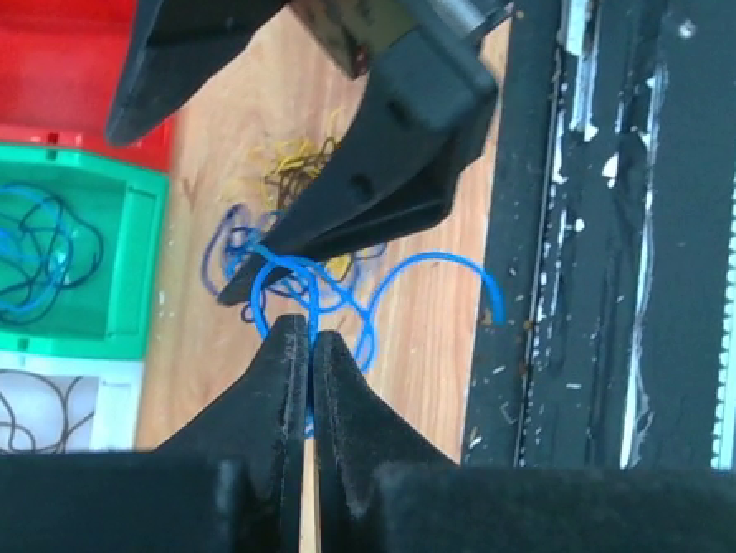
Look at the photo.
Measured from the camera, the surface at (258,111) is 488 mm away.
In camera coordinates, the surface at (119,194) has a depth of 477 mm.
distance from the surface at (119,194) to the surface at (637,427) is roughly 373 mm
